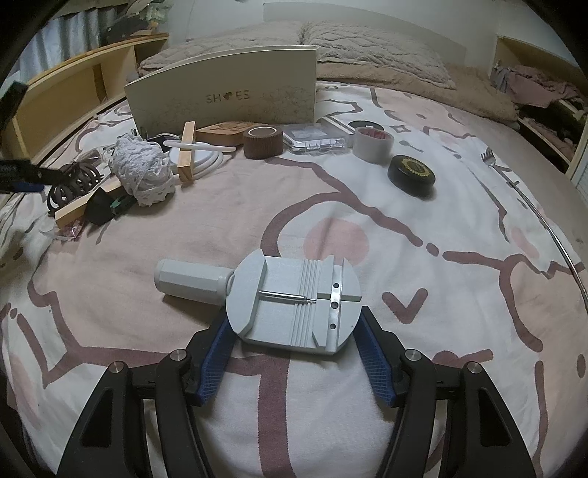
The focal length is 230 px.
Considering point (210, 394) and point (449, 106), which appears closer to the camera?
point (210, 394)

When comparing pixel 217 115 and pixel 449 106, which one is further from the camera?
pixel 449 106

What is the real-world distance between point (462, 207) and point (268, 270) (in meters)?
0.17

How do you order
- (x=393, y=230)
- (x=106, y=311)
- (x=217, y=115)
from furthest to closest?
(x=217, y=115)
(x=393, y=230)
(x=106, y=311)

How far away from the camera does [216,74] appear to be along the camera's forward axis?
0.599 ft

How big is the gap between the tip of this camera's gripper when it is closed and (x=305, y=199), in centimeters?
7.2

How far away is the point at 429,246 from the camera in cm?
12.1

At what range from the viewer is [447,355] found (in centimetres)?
7.8

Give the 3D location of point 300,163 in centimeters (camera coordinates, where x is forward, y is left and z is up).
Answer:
(16.9, -0.4, 7.0)

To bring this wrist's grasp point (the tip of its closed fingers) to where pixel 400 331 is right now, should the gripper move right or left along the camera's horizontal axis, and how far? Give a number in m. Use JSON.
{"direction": "right", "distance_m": 0.045}

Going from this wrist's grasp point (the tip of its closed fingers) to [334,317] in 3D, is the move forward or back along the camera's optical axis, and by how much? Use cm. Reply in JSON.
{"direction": "back", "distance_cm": 4.6}

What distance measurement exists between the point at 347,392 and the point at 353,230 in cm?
8.7

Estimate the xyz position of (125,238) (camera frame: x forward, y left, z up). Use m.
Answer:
(0.119, 0.111, 0.010)

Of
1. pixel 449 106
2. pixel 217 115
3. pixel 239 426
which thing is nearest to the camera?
pixel 239 426

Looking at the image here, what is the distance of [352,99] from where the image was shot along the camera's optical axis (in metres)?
0.31

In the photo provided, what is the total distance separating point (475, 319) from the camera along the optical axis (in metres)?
0.09

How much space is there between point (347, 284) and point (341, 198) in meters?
0.07

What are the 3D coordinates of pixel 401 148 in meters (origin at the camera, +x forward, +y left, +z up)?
(0.209, -0.116, 0.114)

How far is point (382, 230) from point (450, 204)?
0.08m

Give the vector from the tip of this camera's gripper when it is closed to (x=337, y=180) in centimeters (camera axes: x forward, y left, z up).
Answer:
(2.8, -3.0, 8.9)

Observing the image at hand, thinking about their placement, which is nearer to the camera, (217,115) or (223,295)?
(223,295)

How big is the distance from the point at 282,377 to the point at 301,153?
0.17 meters

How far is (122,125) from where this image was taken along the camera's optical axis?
0.967 feet

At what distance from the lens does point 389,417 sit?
6.4 centimetres

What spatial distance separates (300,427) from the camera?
0.06 metres

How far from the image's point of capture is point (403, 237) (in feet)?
0.41

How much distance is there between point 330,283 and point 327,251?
0.102 feet
